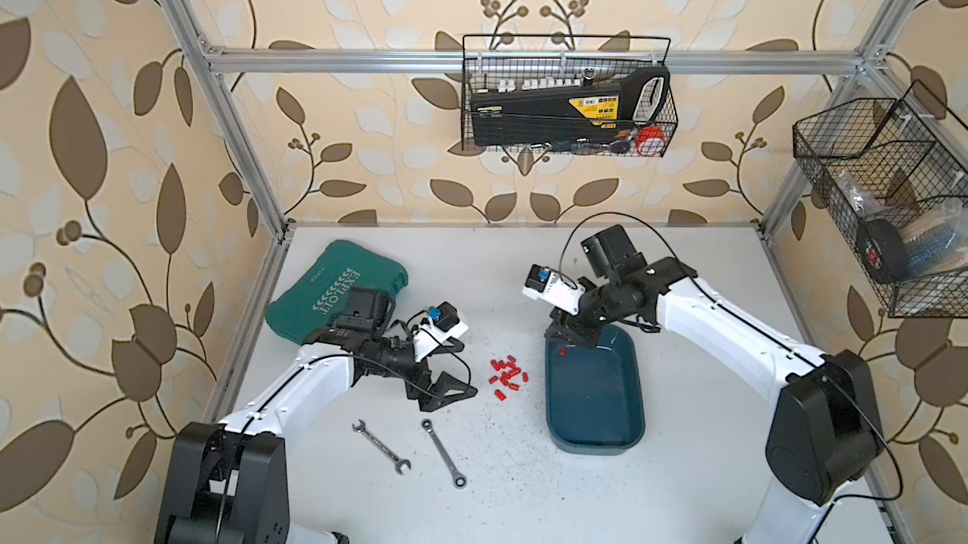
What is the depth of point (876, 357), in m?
0.94
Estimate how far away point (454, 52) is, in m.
0.92
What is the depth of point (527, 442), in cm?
89.9
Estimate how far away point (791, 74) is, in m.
0.97
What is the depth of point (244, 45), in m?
0.93
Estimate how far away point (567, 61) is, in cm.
91.9
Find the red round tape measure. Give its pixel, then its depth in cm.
(650, 139), 87.8 cm
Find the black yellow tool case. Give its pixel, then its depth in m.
(599, 110), 0.848 m
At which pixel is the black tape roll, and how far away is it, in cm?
(883, 249), 67.9 cm
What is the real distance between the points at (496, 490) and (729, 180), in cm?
84.5
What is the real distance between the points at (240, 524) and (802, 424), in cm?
49.8
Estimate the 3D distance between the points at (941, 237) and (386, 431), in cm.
85.5
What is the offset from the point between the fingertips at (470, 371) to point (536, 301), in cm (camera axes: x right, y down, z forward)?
10.2, -11.4, -3.4
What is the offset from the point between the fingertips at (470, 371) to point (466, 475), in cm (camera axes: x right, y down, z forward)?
-0.8, 18.4, 4.5
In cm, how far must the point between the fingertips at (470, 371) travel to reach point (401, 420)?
19.2
